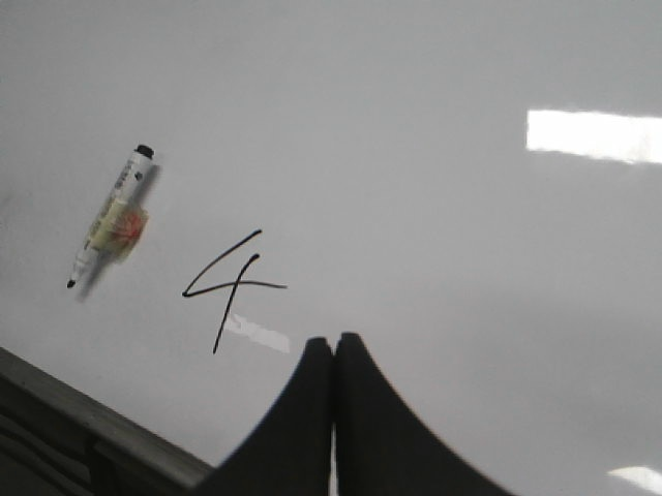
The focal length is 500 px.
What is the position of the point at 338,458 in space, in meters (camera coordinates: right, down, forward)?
(0.001, 0.044, 0.101)

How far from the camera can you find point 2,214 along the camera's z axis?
0.494 metres

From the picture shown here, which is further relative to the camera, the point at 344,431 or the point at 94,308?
the point at 94,308

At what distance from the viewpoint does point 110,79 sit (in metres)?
0.476

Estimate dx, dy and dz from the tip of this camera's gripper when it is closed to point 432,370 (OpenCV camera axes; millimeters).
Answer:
(56, 45, 176)

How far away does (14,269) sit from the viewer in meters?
0.471

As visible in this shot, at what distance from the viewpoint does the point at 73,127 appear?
18.89 inches

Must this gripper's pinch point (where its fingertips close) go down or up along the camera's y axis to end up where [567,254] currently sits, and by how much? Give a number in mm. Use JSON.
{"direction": "up", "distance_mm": 22}

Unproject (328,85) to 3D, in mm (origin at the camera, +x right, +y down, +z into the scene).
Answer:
(-5, -113, 377)

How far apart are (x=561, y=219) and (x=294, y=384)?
237 mm

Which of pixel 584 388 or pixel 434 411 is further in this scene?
pixel 434 411

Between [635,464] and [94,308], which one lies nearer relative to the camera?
[635,464]

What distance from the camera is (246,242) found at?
37.4cm

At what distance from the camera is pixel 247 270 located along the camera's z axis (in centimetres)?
36.8

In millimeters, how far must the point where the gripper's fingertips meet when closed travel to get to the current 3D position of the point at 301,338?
223

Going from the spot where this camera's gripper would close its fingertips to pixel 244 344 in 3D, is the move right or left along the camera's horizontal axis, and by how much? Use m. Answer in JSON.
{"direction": "left", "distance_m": 0.064}

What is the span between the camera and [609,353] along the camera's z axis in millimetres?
258

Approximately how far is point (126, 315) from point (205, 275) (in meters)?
0.079

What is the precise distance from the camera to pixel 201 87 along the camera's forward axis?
429 millimetres

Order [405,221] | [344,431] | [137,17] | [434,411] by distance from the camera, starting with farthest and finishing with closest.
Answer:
[137,17] > [405,221] > [434,411] > [344,431]

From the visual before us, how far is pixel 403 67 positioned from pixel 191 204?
0.193 metres

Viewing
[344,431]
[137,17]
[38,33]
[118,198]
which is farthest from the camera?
[38,33]

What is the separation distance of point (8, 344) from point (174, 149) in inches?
9.12

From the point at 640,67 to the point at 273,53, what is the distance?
25.6cm

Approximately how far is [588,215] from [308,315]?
0.179m

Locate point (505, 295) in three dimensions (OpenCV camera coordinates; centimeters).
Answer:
(9.6, 3.3, 28.7)

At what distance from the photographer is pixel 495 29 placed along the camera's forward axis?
0.329 m
